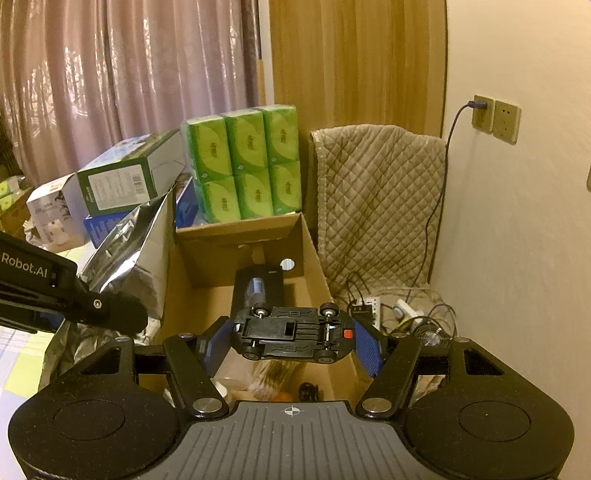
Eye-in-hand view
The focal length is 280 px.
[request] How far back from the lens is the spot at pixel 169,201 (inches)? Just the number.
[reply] 7.1
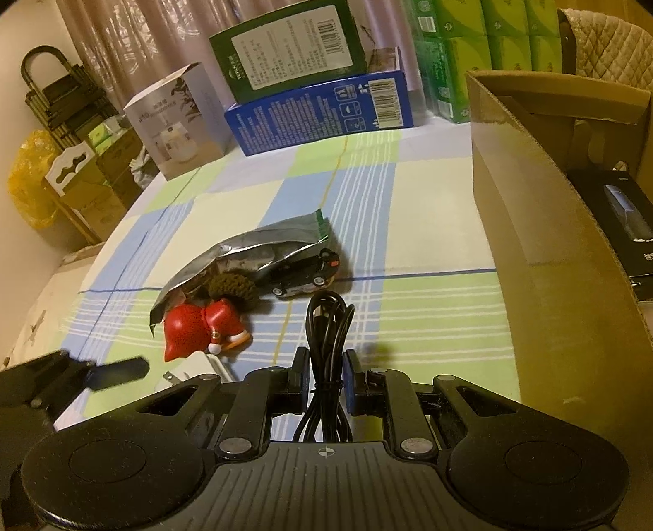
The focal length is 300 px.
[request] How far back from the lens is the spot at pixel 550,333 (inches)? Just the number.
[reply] 4.2
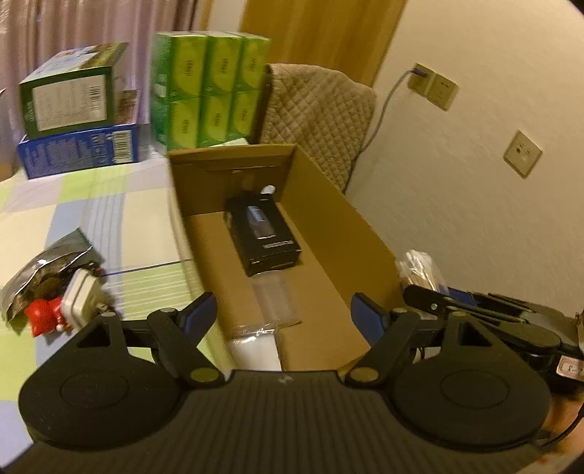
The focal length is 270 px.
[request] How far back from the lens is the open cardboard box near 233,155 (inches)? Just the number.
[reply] 15.5
